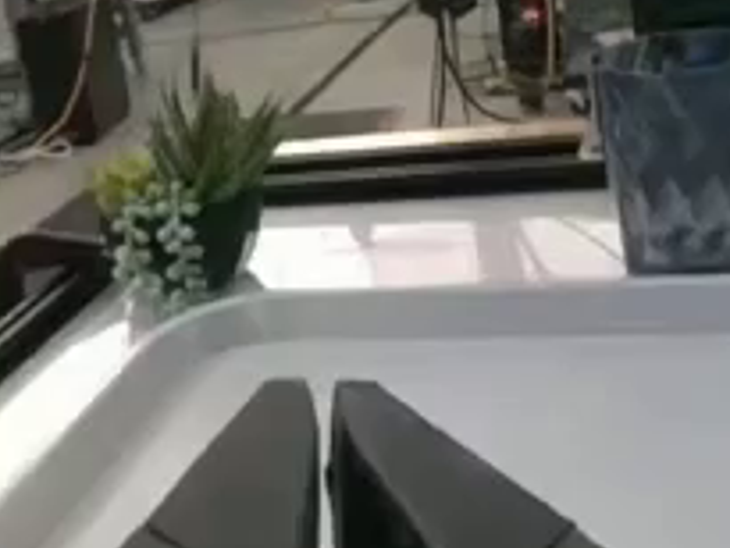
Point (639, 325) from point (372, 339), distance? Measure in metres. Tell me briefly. The estimated distance from point (372, 339) to point (639, 325) is 0.138 metres.
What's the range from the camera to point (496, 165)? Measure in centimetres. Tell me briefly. Measured from the camera, point (496, 165) is 90.2 centimetres away.
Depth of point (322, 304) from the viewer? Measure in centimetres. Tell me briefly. Relative to the camera, point (322, 304) sits at a depth of 63.6 centimetres.
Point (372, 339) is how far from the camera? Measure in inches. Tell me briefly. Relative to the camera, point (372, 339) sits at a depth of 25.0 inches.
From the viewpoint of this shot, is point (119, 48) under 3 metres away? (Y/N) N
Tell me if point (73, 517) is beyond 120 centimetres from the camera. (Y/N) N
